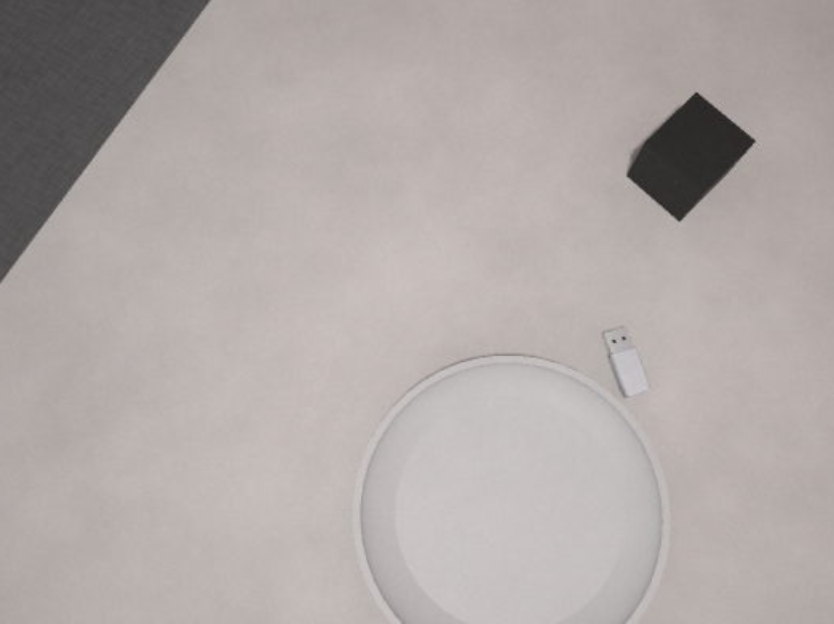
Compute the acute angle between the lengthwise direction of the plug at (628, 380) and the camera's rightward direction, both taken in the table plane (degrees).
74
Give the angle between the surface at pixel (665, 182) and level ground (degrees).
90
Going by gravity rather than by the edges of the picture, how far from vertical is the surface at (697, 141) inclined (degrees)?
90
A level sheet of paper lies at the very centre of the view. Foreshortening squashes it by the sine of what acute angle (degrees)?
76
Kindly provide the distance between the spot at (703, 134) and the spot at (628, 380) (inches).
5.1
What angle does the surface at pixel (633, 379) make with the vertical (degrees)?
88
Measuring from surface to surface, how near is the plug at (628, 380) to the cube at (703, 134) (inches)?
2.7
